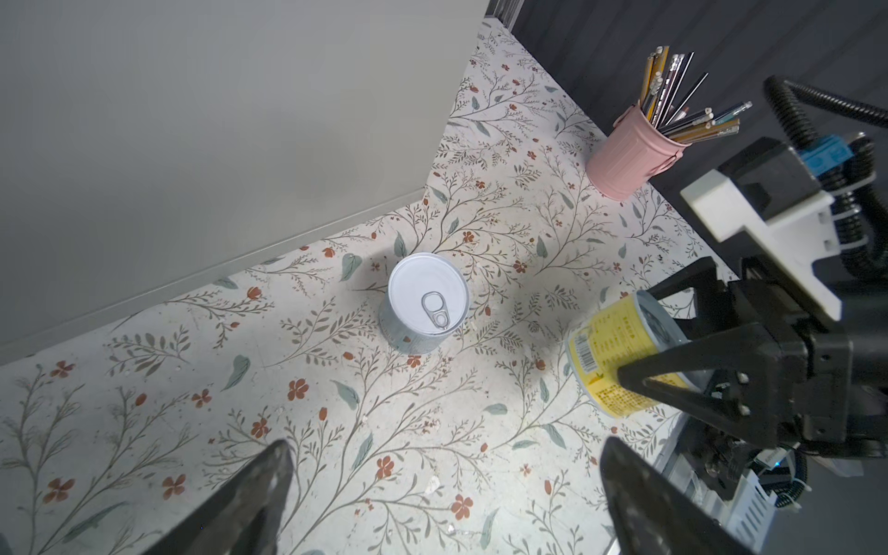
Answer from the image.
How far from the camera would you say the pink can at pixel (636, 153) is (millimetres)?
457 mm
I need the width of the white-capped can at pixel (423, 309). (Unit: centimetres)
7.3 cm
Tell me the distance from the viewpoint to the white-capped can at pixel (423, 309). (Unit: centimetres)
26.9 cm
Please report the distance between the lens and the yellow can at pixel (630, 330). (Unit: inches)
8.4 in
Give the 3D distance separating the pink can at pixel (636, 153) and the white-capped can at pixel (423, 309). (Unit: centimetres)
40.3 cm
